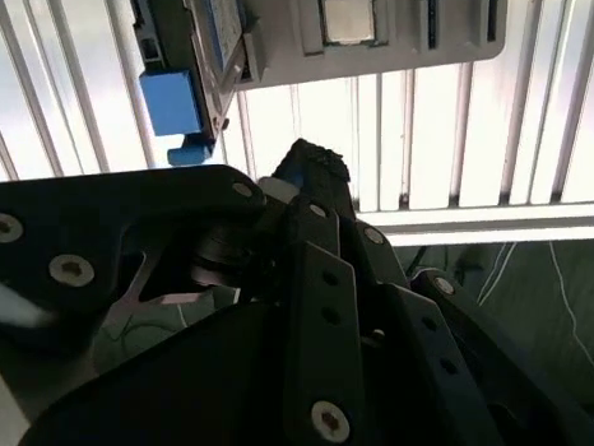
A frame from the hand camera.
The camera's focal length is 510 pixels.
Input: Determine whether the spot at (214,334) is positioned farther from the camera than the spot at (156,74). (Y/N)
Output: N
Input: the depth at the spot at (298,106)? Give it in m. A rough figure will do. Digits only.
Output: 0.37
Input: In this picture, how far from the camera is the spot at (199,370)? Give it in m. A rough figure will do. Digits only.
Output: 0.07
Input: What's the camera's distance to the spot at (536,251)? Give it in m. A rough figure will do. Digits only.
Output: 1.47
Input: Would the spot at (588,159) be more than 0.6 m from the camera in this shot? (Y/N)
Output: N
Input: Range to the spot at (244,111)? Give it in m. A rough figure will do. Digits only.
Output: 0.37
